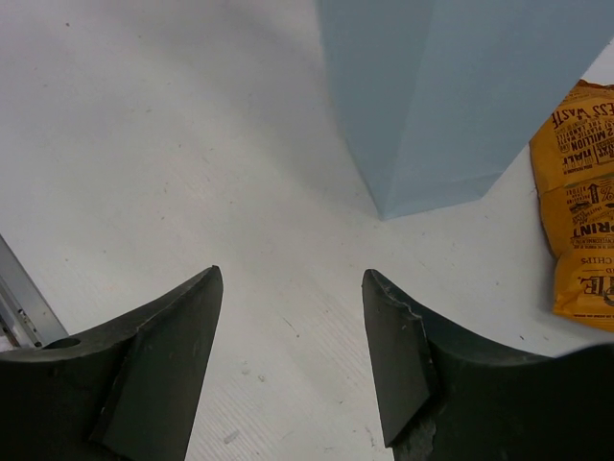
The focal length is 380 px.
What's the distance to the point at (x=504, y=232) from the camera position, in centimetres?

37.3cm

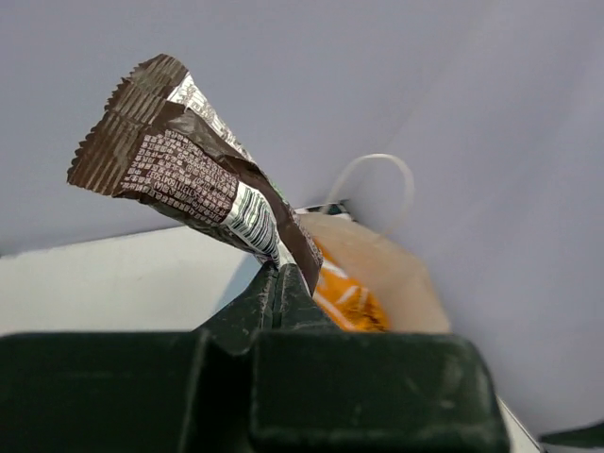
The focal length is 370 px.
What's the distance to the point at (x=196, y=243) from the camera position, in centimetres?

65.7cm

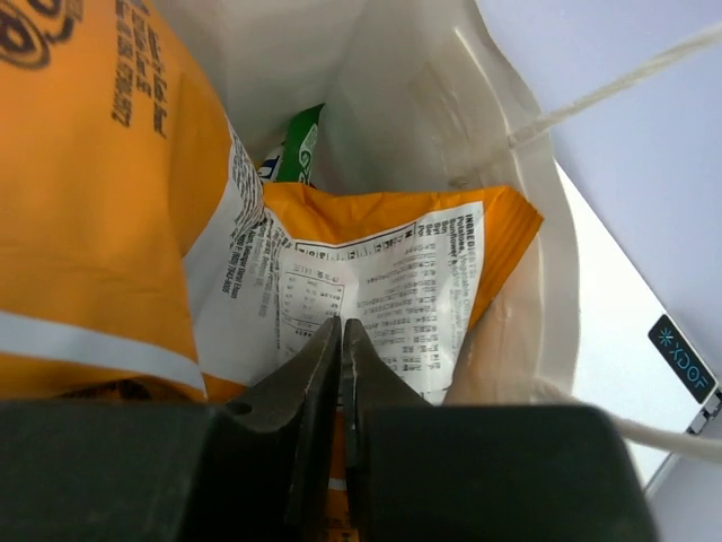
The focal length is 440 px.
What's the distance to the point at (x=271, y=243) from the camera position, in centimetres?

17.2cm

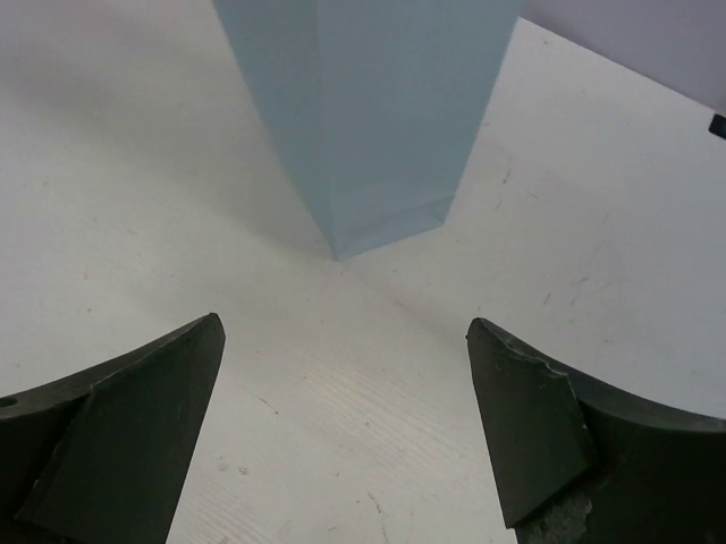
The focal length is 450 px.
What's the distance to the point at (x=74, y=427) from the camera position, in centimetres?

7.4cm

